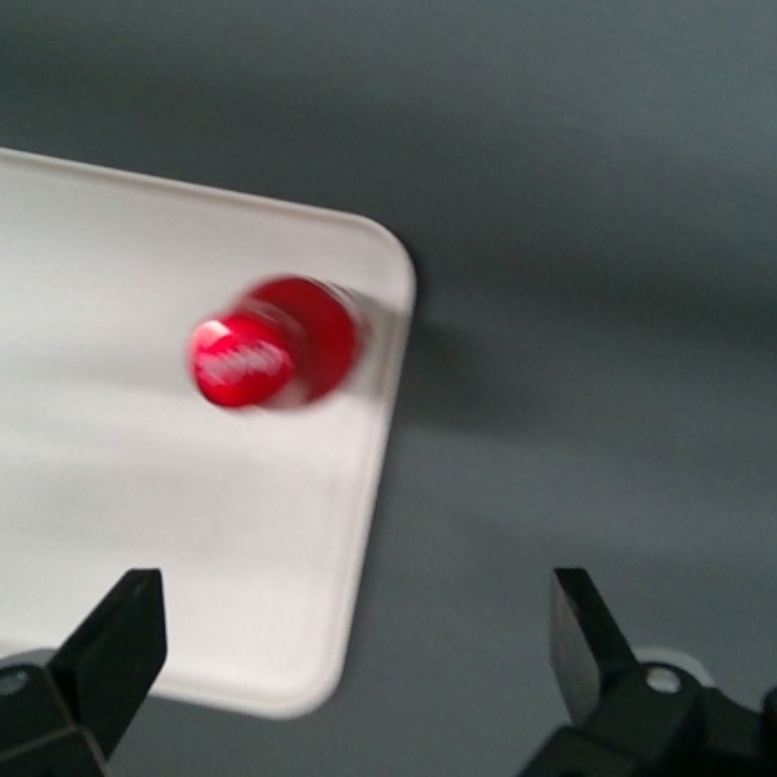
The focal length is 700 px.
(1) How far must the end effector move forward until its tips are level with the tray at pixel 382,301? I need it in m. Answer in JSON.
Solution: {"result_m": 0.216}
